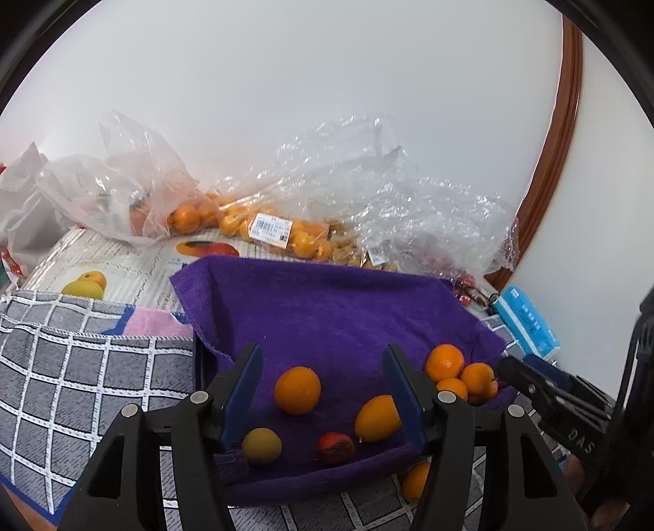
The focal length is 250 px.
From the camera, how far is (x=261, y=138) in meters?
0.337

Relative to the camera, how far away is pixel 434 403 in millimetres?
72

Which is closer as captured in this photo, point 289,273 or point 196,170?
point 289,273

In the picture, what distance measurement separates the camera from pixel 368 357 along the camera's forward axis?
0.767 ft

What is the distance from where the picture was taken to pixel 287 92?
300 millimetres

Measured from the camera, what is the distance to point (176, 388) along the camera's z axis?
0.477 feet

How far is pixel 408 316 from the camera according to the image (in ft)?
1.009

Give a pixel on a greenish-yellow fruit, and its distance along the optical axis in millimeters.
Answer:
(262, 446), 120 millimeters

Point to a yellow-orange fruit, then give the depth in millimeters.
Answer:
(377, 419), 153 millimeters

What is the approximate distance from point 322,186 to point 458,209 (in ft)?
0.655

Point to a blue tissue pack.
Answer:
(525,323)

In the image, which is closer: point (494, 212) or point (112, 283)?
point (112, 283)

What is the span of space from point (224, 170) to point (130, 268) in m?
0.218

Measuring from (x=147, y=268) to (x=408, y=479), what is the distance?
31.3cm

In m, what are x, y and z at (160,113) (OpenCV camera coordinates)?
(-0.257, -0.271, 0.264)

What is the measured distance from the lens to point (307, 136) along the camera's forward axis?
11.67 inches

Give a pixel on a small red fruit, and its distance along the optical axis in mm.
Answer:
[335, 448], 133 mm

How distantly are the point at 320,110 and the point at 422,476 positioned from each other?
18.19 inches

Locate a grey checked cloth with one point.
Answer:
(82,368)

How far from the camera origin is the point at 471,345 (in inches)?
11.20

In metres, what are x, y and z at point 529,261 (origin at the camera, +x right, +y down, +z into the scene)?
(0.583, -0.065, 0.532)

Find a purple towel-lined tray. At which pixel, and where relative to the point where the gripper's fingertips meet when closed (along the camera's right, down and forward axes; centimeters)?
(327, 311), offset (0.5, -0.6, 14.0)

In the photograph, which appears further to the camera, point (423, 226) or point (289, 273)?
point (423, 226)
